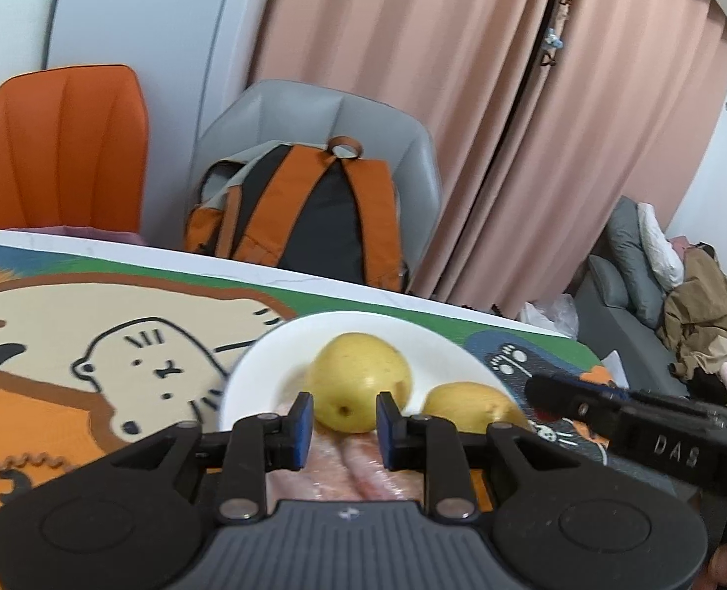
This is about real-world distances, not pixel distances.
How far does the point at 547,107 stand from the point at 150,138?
142.9 centimetres

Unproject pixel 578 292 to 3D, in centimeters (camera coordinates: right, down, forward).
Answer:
(121.9, -2.8, 184.1)

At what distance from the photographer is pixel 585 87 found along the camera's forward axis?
3.908ft

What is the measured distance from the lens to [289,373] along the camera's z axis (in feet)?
0.761

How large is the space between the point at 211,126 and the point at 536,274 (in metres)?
1.697

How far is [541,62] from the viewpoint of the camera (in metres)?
1.132

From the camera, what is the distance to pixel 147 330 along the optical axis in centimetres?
25.2

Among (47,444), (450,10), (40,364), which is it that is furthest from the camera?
(450,10)

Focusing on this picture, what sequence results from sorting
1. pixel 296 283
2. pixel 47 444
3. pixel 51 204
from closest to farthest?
1. pixel 47 444
2. pixel 296 283
3. pixel 51 204

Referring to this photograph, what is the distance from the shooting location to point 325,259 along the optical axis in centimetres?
56.6

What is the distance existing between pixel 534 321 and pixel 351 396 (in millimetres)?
1852

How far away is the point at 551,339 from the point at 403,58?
1.146m

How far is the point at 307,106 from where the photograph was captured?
665 millimetres

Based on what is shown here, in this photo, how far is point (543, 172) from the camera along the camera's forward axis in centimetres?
142.5

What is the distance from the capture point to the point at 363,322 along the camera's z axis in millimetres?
282

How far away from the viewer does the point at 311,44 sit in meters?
1.081

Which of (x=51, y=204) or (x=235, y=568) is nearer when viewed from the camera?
(x=235, y=568)

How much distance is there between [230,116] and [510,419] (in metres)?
0.672

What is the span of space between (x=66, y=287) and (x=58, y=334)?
63 millimetres

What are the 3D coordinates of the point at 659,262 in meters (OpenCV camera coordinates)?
(1.583, -0.195, 1.489)

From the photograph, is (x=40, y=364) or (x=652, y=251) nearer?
(x=40, y=364)

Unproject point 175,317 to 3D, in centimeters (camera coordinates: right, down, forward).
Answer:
(-15.3, 1.7, 27.4)

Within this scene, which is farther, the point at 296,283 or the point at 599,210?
the point at 599,210
